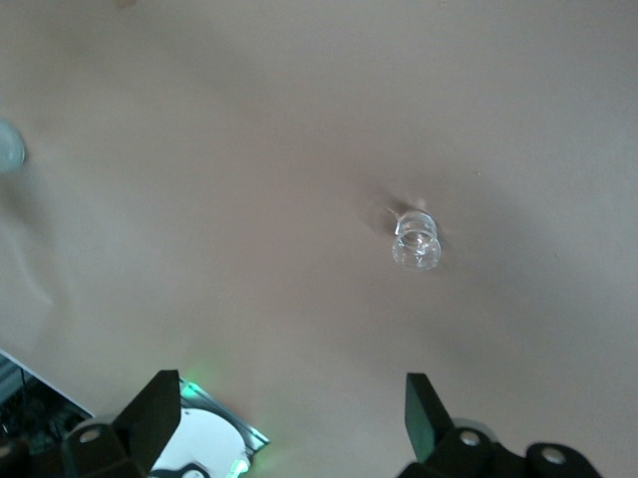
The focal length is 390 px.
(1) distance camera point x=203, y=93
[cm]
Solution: 43.7 centimeters
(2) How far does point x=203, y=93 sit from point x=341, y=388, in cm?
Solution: 45.4 centimeters
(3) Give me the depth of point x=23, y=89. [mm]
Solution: 487 millimeters
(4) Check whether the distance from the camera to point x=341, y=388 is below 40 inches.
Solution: yes
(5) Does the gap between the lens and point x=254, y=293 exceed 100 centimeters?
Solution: no
